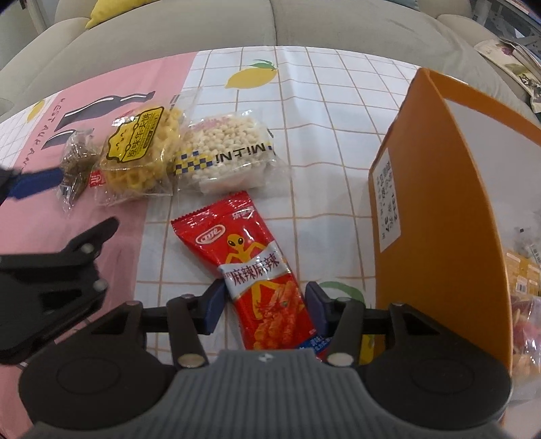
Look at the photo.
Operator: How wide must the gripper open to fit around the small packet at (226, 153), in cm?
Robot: Approximately 7.9 centimeters.
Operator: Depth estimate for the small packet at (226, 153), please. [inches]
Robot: Roughly 7.5 inches from the viewpoint.
